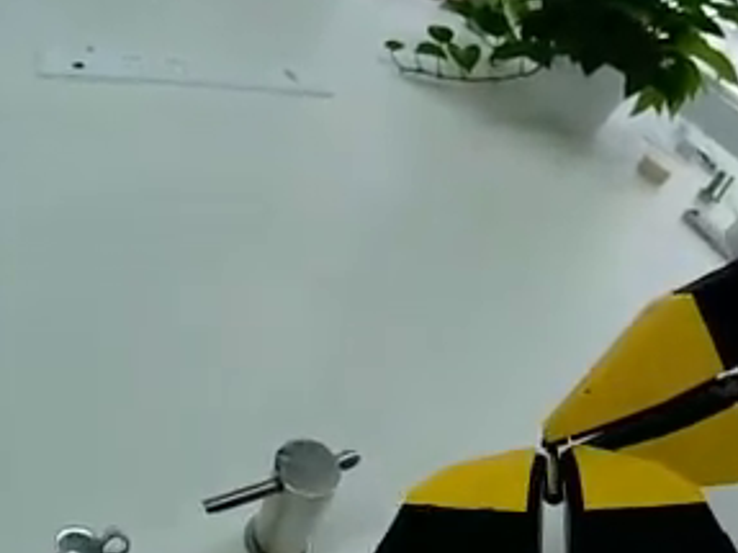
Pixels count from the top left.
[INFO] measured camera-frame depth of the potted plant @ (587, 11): 63.9 centimeters.
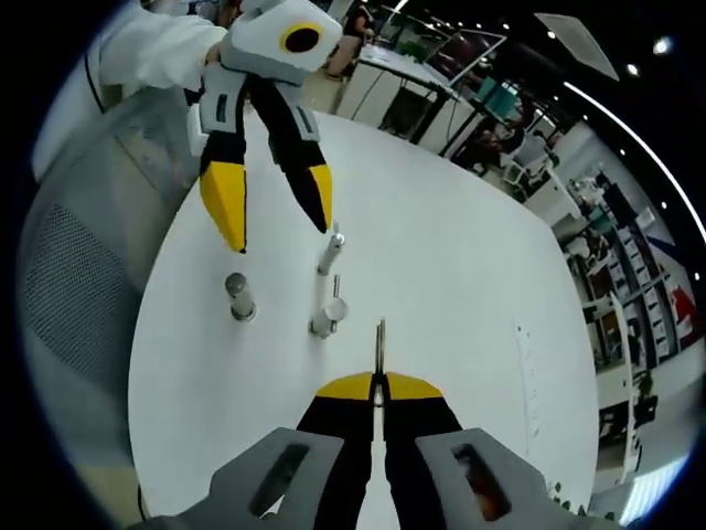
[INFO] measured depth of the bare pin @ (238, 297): 16.5 centimeters.
